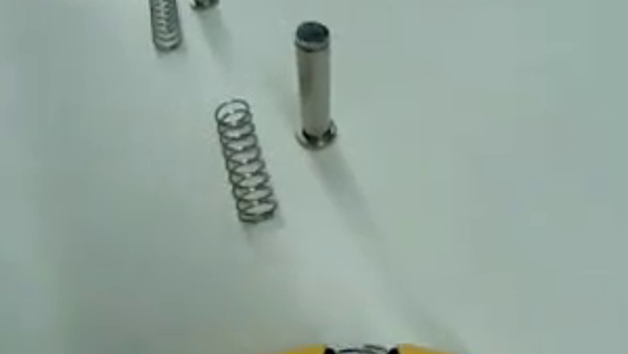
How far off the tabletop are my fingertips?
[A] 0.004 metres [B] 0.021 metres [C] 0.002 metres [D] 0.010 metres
[B]
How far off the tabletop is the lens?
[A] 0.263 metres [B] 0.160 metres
[B]
